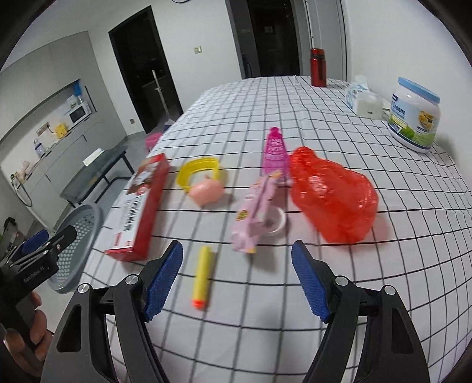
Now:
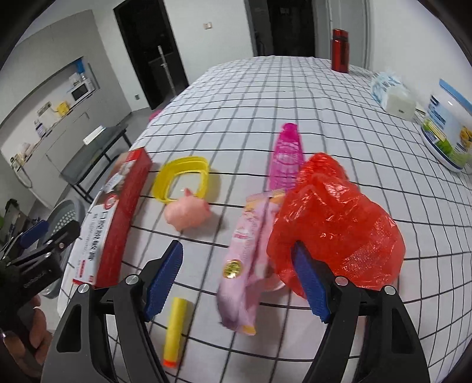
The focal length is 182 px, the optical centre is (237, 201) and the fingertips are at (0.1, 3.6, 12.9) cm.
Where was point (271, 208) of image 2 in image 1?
[270, 181]
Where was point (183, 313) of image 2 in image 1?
[207, 261]
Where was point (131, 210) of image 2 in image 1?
[158, 198]
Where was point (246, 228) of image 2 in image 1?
[251, 193]
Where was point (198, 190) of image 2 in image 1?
[213, 178]
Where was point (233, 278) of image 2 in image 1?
[241, 221]
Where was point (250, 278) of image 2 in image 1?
[253, 219]
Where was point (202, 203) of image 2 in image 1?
[218, 184]
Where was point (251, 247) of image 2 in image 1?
[255, 201]
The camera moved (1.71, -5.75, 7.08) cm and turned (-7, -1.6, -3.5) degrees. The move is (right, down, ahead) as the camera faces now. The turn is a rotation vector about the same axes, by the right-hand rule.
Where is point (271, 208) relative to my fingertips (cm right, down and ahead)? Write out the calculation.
Same point in image 1: (270, 181)
Lens distortion: small
Corrected for the turn = (270, 181) rotated by (7, 1.6, 3.5) degrees = (278, 160)
Disparity in y = 160 - 208 = -48 px
Pixels from centre = 160 - 201 = -41 px
Depth = (focal length * move down - pixels from centre * move ahead) / disparity = (182 * (-5.75) - (-41) * 7.08) / (-48) = (-1046.5 - (-290.28)) / (-48) = -756.22 / (-48) = 15.8 cm
Right of the camera = (x - centre x) * depth / focal length = (271 - 237) * 15.8 / 182 = 3.0 cm
Down from the camera = (y - centre y) * depth / focal length = (208 - 201) * 15.8 / 182 = 0.6 cm
From the fingertips = (right, down, depth) - fingertips = (3.0, 0.6, 15.8) - (0.1, 3.6, 12.9) = (2.9, -3.0, 2.9) cm
Between the fingers? no
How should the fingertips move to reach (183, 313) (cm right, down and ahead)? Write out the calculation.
Same point in image 1: (207, 261)
Lens distortion: too large to triangulate
Depth by eye: about 12.8 cm
Right of the camera: about -4.6 cm
Down from the camera: about 9.6 cm
From the fingertips = (right, down, depth) - fingertips = (-4.6, 9.6, 12.8) - (0.1, 3.6, 12.9) = (-4.7, 6.0, -0.1) cm
Between the fingers? no
